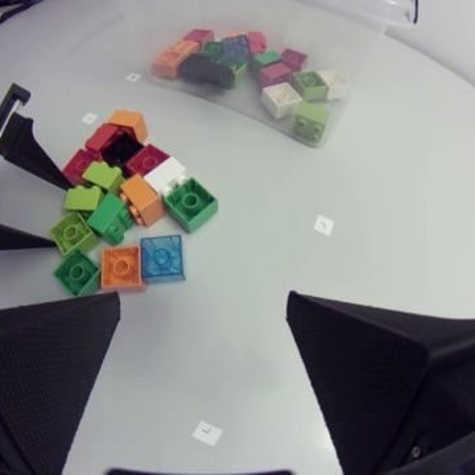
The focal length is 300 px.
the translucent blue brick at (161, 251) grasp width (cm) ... 3.2
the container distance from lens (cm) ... 23.8
